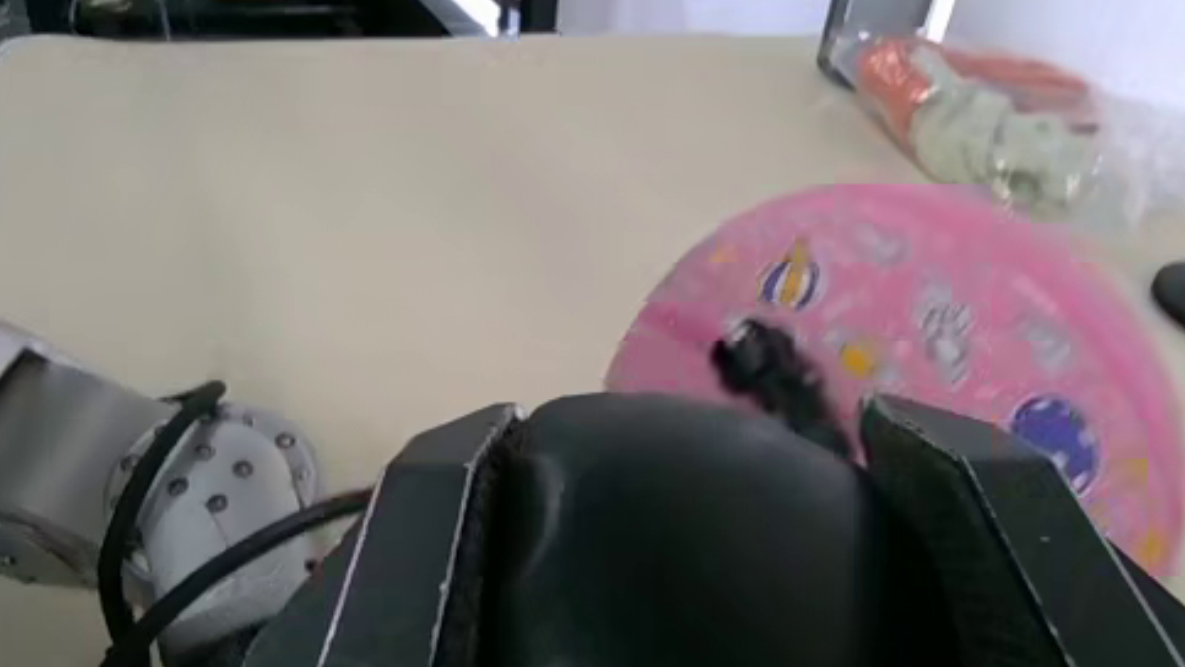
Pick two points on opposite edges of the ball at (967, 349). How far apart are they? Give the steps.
True size ≈ 15.4 cm
Endpoints: (686, 255), (1181, 422)
Size in pixels = √((1181 - 686)² + (422 - 255)²) = 522 px
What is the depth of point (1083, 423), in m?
0.245
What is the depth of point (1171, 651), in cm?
6.0
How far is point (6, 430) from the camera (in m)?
0.262
